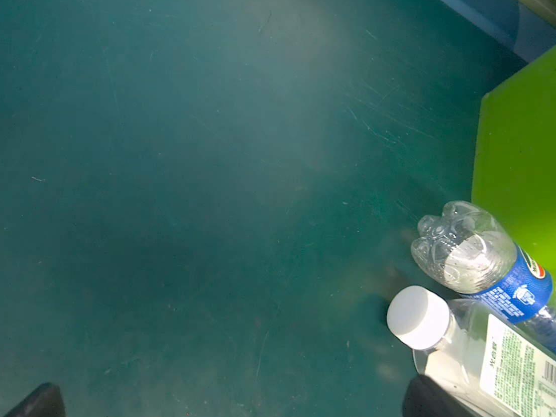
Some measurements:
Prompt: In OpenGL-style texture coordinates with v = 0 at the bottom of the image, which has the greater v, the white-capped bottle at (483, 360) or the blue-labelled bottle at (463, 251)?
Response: The blue-labelled bottle.

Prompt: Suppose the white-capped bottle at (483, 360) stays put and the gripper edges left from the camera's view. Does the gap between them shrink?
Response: No.

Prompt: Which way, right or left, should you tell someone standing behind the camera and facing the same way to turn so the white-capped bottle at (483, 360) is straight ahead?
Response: Right.

